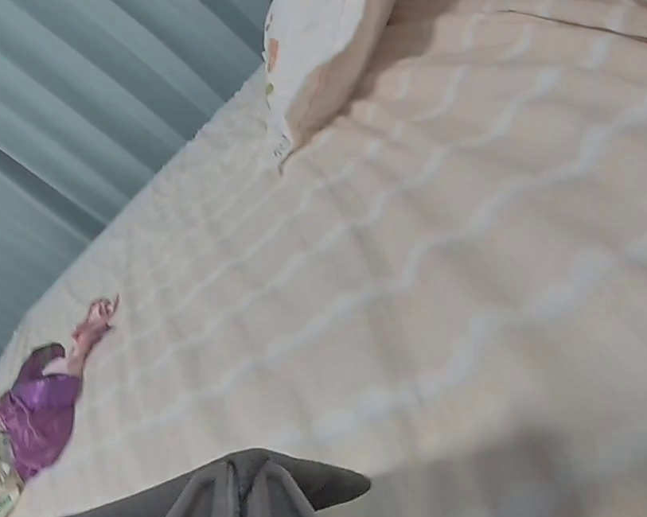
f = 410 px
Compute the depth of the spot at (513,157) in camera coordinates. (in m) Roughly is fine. 0.26
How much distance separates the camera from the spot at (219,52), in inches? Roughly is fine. 52
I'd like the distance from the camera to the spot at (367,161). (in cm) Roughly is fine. 37
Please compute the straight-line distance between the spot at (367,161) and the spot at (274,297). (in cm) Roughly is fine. 15
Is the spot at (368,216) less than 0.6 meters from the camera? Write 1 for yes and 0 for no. 1
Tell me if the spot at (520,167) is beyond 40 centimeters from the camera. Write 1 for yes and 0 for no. 0
